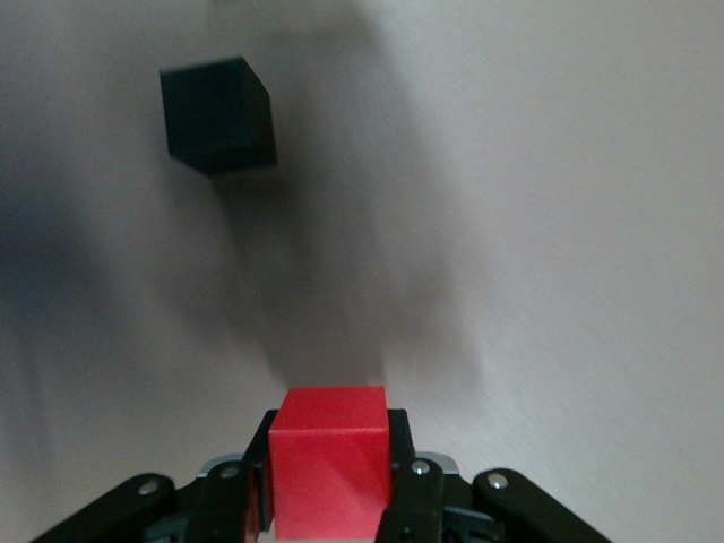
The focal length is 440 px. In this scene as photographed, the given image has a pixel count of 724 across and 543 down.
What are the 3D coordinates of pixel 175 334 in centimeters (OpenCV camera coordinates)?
(-8.6, 2.8, 19.8)

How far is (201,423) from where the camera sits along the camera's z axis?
19.6 centimetres

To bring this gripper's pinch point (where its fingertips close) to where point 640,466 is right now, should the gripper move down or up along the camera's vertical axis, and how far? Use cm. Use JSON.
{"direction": "down", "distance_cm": 2.0}

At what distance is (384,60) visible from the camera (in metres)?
0.19

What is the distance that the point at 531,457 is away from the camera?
7.19 inches

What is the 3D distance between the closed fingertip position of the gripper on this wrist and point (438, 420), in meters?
0.05

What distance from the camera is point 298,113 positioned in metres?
0.19

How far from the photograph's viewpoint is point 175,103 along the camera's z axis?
0.500ft

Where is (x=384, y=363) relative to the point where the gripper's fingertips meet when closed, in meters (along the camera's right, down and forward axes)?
(0.019, -0.021, 0.025)

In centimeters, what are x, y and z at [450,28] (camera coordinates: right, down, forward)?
(3.8, -10.7, 19.0)

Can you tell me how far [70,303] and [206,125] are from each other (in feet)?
0.39

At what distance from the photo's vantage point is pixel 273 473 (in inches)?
5.10

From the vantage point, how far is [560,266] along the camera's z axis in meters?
0.18

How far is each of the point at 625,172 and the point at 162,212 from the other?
0.666ft

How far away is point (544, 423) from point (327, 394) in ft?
0.31

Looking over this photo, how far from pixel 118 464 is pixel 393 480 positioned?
0.15 metres

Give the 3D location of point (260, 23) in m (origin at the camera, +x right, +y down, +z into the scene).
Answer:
(-0.047, -0.113, 0.196)

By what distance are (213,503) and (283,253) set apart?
0.11 meters

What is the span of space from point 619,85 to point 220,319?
0.655ft

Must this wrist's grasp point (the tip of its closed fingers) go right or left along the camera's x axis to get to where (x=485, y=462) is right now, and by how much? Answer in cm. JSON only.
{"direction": "right", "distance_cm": 6.2}

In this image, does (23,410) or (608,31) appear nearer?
(608,31)

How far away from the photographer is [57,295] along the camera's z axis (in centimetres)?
20.4

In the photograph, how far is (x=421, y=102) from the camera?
0.19 m
